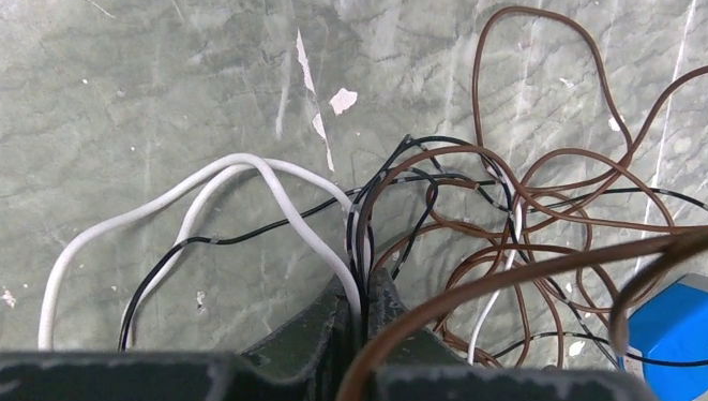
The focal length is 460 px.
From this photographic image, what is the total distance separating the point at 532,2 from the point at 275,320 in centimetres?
13.8

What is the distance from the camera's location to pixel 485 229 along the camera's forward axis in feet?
0.542

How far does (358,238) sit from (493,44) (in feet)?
0.265

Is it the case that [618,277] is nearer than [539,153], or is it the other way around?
[539,153]

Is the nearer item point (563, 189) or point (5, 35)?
point (5, 35)

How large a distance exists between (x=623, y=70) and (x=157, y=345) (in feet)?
0.628

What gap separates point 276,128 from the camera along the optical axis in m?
0.139

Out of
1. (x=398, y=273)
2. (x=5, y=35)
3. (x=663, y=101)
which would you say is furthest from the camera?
(x=663, y=101)

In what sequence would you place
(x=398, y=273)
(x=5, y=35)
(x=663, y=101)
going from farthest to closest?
(x=663, y=101)
(x=398, y=273)
(x=5, y=35)

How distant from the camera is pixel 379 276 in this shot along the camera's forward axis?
131mm

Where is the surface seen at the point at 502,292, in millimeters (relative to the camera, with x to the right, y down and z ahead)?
(57, 35, 172)

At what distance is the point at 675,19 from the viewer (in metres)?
0.180

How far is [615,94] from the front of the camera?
17.5 cm

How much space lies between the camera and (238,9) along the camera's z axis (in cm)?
13.2

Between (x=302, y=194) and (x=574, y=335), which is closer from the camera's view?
(x=302, y=194)

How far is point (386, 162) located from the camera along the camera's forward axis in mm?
151

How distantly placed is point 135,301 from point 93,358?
10.8cm

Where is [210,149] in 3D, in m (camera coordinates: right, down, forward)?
(-0.040, -0.014, 0.135)

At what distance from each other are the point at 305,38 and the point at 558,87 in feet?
0.308

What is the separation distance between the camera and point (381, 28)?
0.145 meters

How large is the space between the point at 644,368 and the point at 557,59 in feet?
0.426

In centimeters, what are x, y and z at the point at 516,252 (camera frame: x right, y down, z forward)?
(6.1, 1.9, 16.8)

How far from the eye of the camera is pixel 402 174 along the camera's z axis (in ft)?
0.500
